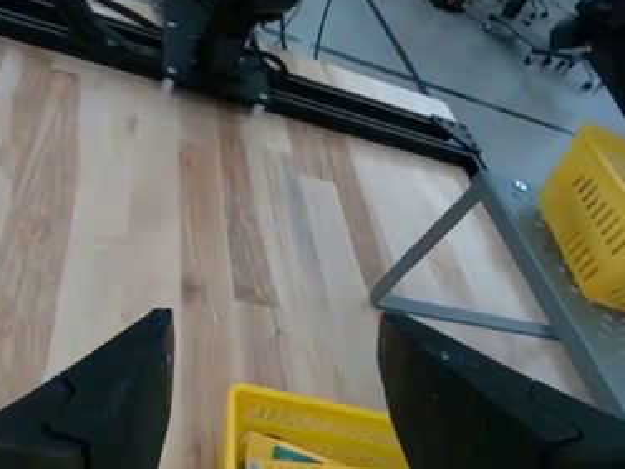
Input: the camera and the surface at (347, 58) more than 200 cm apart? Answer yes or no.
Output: yes
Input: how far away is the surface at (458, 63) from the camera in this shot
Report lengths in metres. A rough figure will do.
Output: 4.10 m
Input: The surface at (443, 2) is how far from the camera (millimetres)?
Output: 4830 mm
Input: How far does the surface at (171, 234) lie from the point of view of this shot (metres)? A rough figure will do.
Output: 0.43 m
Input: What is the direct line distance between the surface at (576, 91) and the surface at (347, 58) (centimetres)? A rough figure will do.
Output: 253 cm
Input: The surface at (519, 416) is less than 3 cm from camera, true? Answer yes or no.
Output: no
